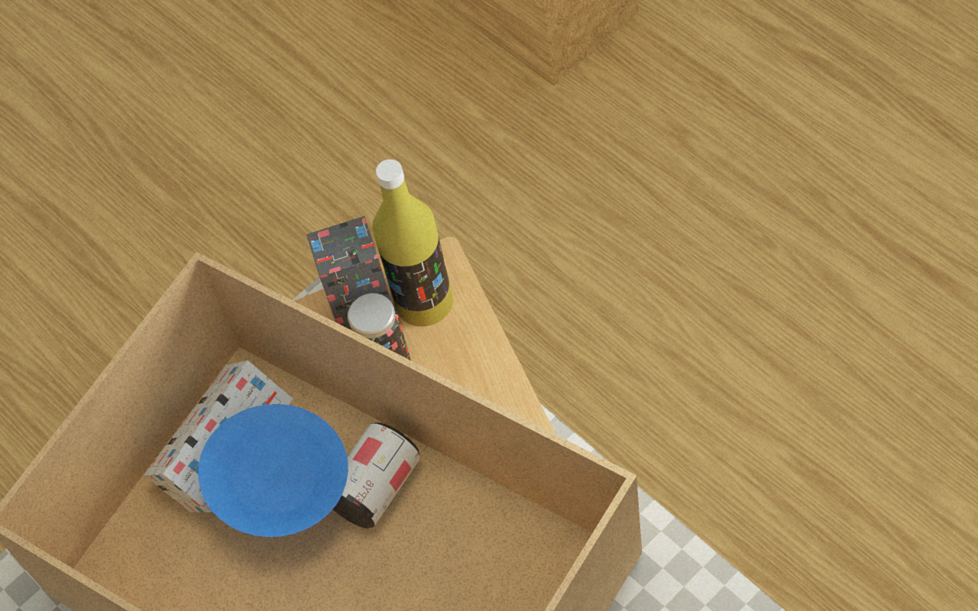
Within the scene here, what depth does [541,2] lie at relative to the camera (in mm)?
3130

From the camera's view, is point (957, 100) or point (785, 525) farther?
point (957, 100)

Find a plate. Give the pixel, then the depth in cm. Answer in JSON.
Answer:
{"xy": [273, 470], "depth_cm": 208.6}

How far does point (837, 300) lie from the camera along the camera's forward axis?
304.0 centimetres

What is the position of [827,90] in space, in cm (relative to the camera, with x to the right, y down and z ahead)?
(63.5, -40.3, 326.6)

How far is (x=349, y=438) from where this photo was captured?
7.136 ft

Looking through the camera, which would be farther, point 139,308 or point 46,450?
point 139,308

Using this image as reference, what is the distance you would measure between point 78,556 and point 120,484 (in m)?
0.100

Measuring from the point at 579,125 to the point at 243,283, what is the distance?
53.23 inches

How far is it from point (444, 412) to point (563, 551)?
8.77 inches

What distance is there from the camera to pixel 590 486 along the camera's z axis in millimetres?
1956

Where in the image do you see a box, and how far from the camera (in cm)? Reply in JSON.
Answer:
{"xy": [347, 265], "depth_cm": 208.8}

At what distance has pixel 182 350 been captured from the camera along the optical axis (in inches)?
83.95

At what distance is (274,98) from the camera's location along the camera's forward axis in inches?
133.53

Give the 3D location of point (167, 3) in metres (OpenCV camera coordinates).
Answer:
(-0.653, -0.614, 3.542)

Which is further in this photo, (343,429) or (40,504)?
(343,429)

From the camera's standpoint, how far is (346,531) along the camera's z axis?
2.113 m

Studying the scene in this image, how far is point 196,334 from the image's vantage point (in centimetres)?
214.6

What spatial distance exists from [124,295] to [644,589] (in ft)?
4.853
